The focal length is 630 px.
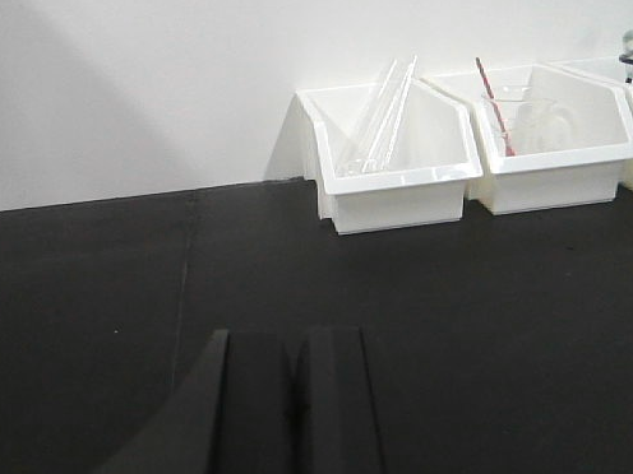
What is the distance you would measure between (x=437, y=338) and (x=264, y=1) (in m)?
0.469

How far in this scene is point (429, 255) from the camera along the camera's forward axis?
0.583 metres

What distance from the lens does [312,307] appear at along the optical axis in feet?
1.687

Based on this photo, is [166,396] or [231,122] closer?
[166,396]

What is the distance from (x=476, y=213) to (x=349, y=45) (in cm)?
26.9

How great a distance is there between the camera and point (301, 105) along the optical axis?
28.32 inches

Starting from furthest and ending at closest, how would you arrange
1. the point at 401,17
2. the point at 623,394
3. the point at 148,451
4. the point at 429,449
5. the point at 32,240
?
the point at 401,17 → the point at 32,240 → the point at 623,394 → the point at 429,449 → the point at 148,451

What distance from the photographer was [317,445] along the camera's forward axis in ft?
0.265

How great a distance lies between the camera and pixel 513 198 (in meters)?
0.648

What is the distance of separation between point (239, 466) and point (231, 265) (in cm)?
52.4

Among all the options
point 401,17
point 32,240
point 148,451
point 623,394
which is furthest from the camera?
point 401,17

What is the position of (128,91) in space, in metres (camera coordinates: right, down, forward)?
(-0.229, -0.178, 0.754)

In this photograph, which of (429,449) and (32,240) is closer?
(429,449)

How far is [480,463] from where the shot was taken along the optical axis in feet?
1.156

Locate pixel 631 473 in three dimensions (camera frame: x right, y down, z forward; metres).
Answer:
(0.163, 0.123, 0.341)

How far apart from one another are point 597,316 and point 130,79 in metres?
0.567

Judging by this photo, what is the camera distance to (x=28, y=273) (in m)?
0.613

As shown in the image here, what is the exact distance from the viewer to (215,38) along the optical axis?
74.4 cm

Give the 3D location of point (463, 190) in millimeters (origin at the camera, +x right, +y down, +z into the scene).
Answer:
(146, -47, 632)

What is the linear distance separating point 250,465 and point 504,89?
0.797m

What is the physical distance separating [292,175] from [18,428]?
502 mm

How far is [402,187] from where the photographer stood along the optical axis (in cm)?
60.2

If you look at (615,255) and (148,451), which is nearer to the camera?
(148,451)
